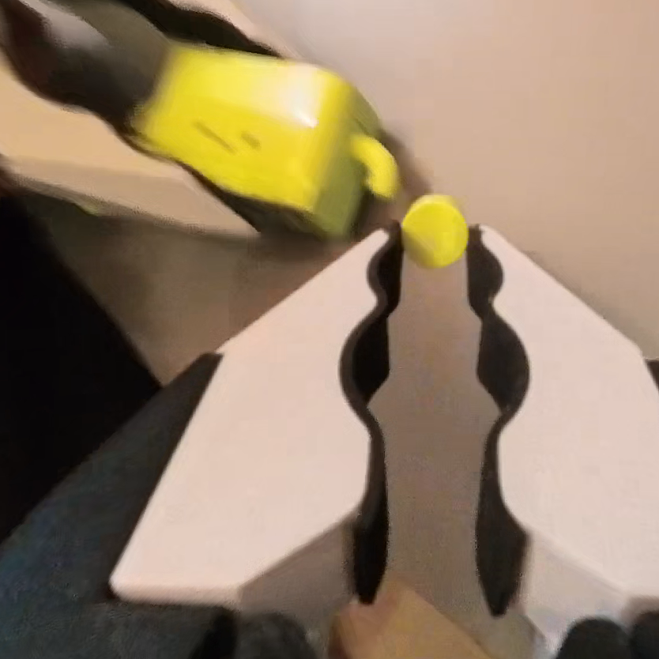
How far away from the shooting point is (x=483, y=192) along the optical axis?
0.651 ft

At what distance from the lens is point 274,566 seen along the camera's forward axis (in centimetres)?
6.9

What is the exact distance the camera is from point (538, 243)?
191 millimetres

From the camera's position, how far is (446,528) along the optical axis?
211 millimetres

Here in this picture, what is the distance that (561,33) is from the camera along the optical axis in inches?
7.24

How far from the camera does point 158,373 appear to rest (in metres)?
0.26

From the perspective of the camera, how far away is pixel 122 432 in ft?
0.29

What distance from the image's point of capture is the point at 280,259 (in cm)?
23.4
